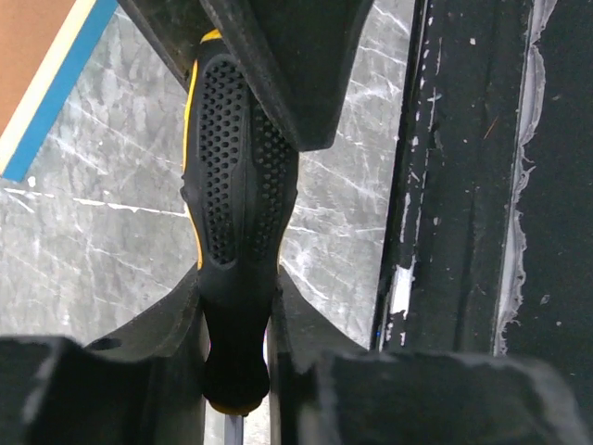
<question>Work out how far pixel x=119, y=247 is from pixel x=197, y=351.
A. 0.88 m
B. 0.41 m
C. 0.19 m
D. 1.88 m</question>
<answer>C</answer>
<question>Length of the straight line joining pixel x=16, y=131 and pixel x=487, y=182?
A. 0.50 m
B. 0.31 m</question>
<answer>B</answer>
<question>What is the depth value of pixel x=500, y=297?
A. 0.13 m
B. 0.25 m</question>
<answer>B</answer>
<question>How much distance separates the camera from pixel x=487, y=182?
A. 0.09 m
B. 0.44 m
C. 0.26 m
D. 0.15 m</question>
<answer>C</answer>
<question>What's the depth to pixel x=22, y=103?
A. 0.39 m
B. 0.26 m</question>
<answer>B</answer>
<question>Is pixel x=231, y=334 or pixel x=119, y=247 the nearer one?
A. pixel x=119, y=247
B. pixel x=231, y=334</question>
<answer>B</answer>
